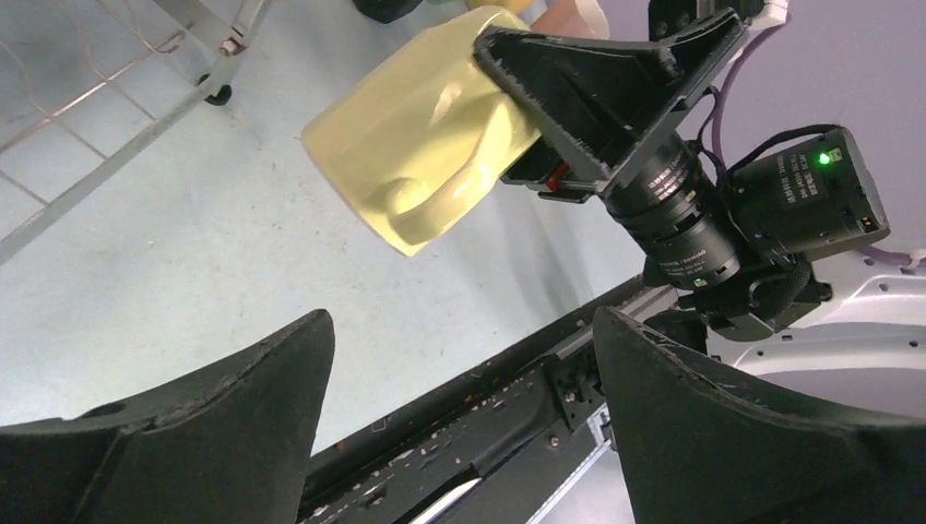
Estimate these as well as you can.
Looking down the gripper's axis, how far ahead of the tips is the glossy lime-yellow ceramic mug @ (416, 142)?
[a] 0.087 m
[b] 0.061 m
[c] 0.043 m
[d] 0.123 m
a
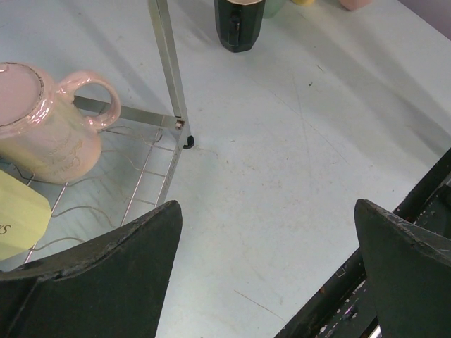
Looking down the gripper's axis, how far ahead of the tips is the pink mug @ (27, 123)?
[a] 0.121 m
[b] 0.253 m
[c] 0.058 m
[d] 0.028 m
a
